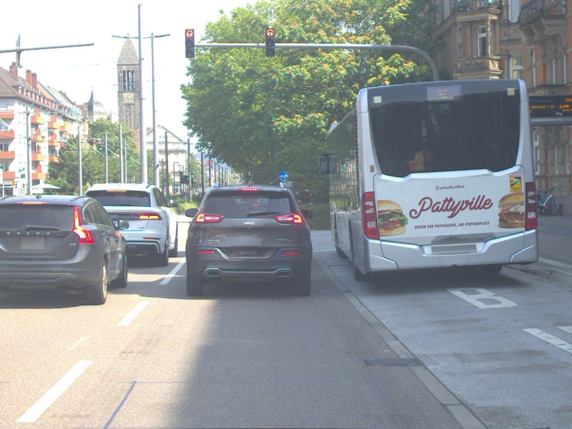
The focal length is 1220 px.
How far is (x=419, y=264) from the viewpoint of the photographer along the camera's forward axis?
57.4ft

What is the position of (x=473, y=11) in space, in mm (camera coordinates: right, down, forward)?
(11034, -11892, 72329)

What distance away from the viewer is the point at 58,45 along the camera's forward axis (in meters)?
34.3

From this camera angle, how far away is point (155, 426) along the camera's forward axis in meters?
8.07

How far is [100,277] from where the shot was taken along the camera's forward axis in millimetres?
15898

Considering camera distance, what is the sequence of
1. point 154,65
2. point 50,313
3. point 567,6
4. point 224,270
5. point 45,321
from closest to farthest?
1. point 45,321
2. point 50,313
3. point 224,270
4. point 567,6
5. point 154,65

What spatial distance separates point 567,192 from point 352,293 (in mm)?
36043

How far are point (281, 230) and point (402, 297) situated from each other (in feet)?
6.56

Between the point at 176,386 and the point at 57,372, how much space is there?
137 centimetres

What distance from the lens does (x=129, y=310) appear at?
1592 cm

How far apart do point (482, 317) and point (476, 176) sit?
10.9 ft

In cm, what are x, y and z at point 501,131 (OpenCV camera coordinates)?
(305, -117, 1746)

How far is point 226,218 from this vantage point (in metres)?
17.3

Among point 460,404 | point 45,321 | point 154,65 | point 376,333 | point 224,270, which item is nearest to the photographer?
point 460,404

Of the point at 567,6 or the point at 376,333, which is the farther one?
the point at 567,6

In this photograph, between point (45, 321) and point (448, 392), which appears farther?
point (45, 321)

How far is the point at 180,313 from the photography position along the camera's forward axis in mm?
15441

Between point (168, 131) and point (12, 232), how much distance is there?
5030cm

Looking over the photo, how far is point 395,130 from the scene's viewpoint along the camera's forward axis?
1753 cm

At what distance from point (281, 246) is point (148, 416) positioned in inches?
353

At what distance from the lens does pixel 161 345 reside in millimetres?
12443

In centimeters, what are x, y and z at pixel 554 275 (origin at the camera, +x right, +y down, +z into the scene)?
(417, 94, 1912)

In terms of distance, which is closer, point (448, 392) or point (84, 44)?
point (448, 392)
